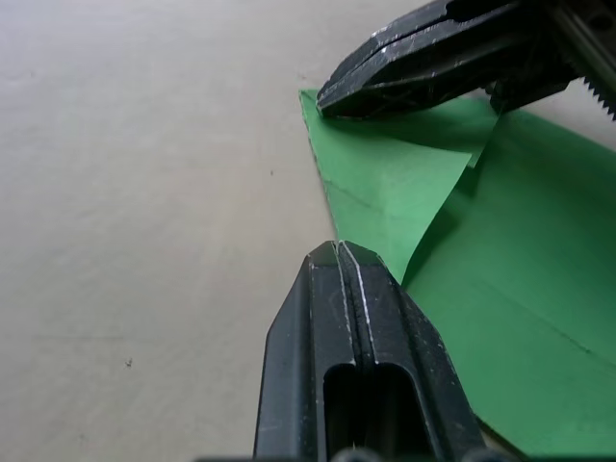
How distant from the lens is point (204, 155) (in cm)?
12.6

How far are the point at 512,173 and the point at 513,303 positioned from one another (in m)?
0.058

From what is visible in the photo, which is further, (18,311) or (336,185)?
(336,185)

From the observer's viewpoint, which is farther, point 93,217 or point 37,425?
point 93,217

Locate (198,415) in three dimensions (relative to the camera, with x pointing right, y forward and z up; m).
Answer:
(-0.024, 0.084, -0.041)

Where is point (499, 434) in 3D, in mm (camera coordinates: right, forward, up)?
(45, 89, -49)

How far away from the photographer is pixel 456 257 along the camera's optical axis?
0.378 ft

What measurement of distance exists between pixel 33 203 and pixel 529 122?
0.616ft

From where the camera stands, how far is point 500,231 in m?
0.124

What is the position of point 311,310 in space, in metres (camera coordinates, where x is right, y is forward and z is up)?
(0.001, 0.067, -0.014)

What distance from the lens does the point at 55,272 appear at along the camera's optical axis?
0.315 feet

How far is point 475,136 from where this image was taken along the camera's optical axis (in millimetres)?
147

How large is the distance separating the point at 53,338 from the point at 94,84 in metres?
0.090

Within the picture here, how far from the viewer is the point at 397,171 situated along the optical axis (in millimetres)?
131

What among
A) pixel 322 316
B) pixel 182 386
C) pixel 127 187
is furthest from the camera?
pixel 127 187

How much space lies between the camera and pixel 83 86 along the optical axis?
0.131 metres

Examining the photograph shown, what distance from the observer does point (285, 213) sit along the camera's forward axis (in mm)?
119

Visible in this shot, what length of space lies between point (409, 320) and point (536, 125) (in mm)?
141

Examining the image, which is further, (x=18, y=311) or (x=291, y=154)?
(x=291, y=154)

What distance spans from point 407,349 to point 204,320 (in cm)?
5.5

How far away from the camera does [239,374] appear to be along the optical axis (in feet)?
0.297

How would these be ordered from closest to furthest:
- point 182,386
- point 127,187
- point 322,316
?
point 322,316 → point 182,386 → point 127,187

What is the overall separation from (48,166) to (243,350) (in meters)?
0.080
